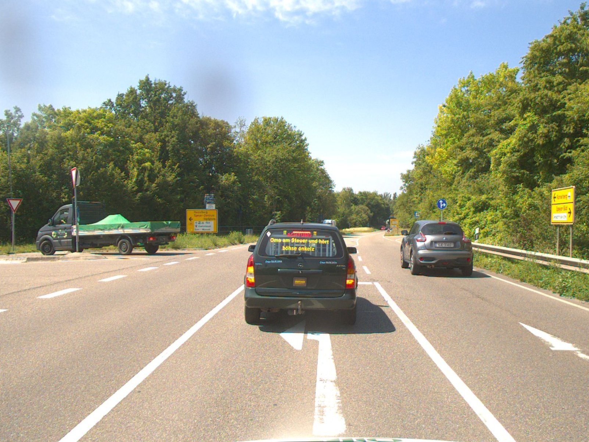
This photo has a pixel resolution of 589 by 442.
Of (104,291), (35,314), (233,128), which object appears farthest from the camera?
(233,128)

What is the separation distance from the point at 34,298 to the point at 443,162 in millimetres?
40703

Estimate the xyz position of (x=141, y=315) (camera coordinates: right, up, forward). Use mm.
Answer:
(-2413, -1424, 9528)

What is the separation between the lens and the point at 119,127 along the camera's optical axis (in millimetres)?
58218

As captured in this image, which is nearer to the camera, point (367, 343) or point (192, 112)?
point (367, 343)

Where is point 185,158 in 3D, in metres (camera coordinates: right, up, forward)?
(-11.88, 6.51, 65.44)

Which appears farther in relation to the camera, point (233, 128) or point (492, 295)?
point (233, 128)

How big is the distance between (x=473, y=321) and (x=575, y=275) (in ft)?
18.9

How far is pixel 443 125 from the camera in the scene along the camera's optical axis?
47.9m

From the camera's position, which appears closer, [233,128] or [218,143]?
[218,143]

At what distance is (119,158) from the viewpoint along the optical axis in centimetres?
5763

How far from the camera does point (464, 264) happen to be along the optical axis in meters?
15.8

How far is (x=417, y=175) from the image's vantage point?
6730cm

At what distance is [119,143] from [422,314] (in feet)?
165

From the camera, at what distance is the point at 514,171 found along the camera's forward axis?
2744 centimetres

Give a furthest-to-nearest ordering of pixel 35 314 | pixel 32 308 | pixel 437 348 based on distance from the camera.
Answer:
pixel 32 308 > pixel 35 314 > pixel 437 348

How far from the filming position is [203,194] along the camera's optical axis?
215 ft

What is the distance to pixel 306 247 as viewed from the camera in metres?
9.12

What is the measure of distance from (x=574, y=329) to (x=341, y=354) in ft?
12.6

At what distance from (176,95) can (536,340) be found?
57.8 m

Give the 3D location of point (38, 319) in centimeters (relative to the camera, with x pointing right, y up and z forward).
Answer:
(-384, -140, 912)

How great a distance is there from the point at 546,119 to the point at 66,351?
23866mm

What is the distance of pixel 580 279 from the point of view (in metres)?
12.1
